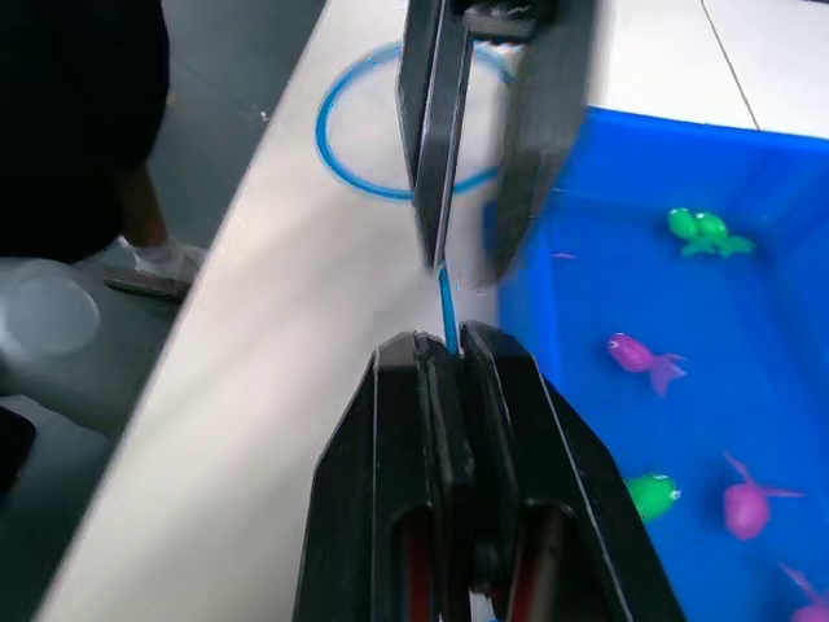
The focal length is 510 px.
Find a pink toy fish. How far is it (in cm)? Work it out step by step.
Pixel: (631, 355)
Edges: (614, 334), (675, 379)
Size in pixels = √((675 - 614)² + (379 - 334)²) = 76 px
Actual size ≈ 3.8 cm
Depth = focal length · actual size / size in pixels = 510 · 3.8 / 76 = 25.5 cm
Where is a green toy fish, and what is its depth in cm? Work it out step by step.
Pixel: (704, 230)
Edges: (711, 214), (711, 253)
Size in pixels = 253 - 214 = 39 px
Actual size ≈ 2.3 cm
Depth = focal length · actual size / size in pixels = 510 · 2.3 / 39 = 30.1 cm
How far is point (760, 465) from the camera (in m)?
0.232
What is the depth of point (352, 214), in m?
0.315
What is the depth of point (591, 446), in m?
0.065
